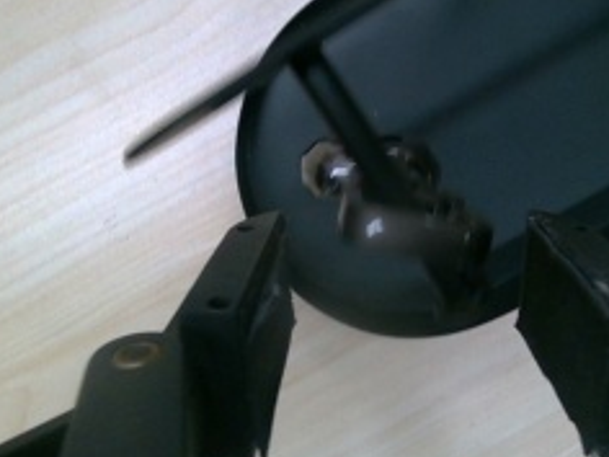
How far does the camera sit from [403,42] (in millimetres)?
238

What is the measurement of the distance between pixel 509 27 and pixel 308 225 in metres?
0.124

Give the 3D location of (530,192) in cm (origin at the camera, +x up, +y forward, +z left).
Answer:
(1.7, 25.1, -10.5)

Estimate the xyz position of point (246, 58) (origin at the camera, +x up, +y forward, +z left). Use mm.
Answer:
(73, 242, 24)

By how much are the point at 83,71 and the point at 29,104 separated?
0.090 ft

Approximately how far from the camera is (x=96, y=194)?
0.839ft

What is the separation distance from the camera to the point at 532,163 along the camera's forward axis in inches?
9.76

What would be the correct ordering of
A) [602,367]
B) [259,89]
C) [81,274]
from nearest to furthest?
[602,367] → [259,89] → [81,274]

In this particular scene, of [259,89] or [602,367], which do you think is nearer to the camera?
[602,367]

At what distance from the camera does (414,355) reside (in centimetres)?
26.9

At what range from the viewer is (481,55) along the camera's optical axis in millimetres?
238

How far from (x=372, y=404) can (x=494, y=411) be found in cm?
6.1

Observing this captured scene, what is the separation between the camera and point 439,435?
0.277m

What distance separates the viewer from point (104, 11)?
0.786ft

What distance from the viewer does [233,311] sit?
74 mm

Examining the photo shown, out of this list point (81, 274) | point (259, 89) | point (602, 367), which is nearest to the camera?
point (602, 367)

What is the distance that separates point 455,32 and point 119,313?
197 mm

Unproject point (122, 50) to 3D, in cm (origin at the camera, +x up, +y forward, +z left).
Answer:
(7.5, 24.3, 7.6)

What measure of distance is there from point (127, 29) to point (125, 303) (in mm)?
121

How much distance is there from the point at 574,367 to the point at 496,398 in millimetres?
211

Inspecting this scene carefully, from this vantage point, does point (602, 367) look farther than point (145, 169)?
No

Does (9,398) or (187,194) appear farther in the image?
(9,398)

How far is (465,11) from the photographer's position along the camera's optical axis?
23.4cm
